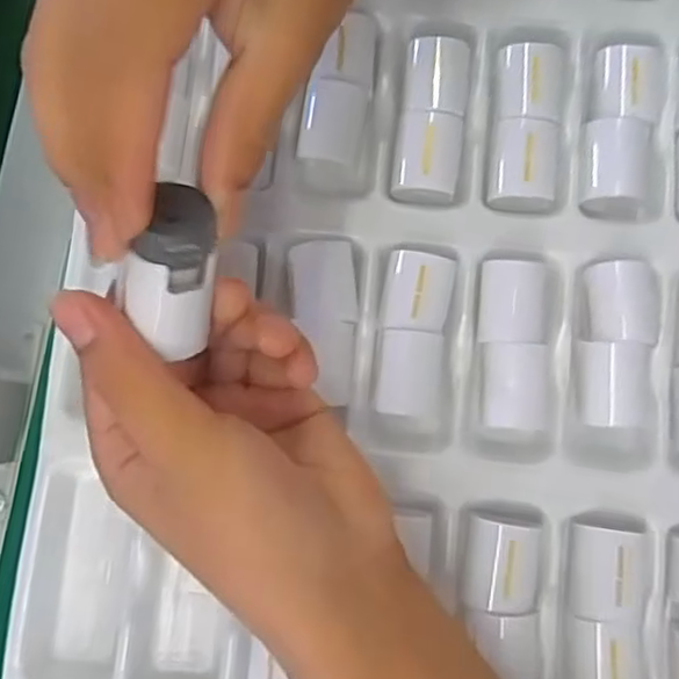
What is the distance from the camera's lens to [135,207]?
0.659 ft

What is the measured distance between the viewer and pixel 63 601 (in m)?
0.343

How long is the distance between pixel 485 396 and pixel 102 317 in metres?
0.165

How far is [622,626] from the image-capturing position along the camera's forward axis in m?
0.309

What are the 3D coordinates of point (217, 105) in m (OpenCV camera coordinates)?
(-0.036, -0.070, 0.223)

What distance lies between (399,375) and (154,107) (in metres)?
0.165

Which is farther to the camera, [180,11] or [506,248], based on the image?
[506,248]

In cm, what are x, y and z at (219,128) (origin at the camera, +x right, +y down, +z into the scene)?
(-3.6, -6.3, 22.5)

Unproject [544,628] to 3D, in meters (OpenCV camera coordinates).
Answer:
(0.085, 0.119, 0.319)

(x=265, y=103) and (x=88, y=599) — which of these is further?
(x=88, y=599)

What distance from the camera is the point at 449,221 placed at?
33.9cm

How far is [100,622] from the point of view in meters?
0.347

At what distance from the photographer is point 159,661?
34.2cm

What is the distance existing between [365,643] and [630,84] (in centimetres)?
25.7

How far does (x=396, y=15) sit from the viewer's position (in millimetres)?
347

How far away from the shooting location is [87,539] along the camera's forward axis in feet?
1.149

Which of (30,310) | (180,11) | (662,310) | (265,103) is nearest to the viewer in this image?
(180,11)

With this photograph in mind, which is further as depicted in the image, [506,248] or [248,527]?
[506,248]

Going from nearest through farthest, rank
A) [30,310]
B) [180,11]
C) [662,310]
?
[180,11]
[662,310]
[30,310]

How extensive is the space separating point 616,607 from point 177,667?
0.616 feet

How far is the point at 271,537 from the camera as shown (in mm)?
229

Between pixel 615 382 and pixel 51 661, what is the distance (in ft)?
0.873

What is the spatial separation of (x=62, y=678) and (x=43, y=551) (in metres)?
0.053
